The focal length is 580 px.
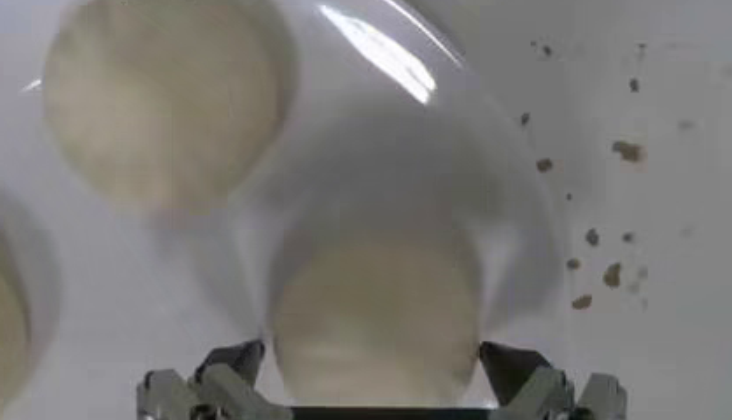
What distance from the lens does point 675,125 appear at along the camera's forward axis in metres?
0.26

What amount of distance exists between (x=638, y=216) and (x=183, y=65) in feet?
0.67

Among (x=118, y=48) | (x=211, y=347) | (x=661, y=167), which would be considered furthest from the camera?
(x=661, y=167)

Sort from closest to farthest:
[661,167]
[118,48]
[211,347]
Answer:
[118,48] → [211,347] → [661,167]

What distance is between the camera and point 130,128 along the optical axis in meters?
0.21

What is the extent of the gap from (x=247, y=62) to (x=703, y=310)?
0.23 metres

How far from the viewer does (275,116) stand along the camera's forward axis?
22.4 centimetres

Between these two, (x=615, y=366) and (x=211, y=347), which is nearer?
(x=211, y=347)

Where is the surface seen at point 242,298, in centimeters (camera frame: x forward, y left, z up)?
(23.3, 5.1, -3.6)

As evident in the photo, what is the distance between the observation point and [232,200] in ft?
0.75

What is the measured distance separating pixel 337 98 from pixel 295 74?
0.02 meters

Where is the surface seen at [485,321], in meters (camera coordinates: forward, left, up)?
(0.251, -0.052, -0.048)

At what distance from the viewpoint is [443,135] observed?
23.6cm

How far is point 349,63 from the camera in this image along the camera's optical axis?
224 mm

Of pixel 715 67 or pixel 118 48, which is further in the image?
pixel 715 67

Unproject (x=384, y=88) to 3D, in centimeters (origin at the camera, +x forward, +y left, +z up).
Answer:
(22.8, -0.7, 4.8)

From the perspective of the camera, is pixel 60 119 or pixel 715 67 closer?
pixel 60 119

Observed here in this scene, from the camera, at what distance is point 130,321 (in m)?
0.23

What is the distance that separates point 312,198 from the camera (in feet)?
0.77

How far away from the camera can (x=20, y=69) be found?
0.677 feet

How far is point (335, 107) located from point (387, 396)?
0.12 metres

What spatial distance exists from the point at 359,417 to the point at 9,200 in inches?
6.20

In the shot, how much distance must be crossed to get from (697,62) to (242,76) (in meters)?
0.20
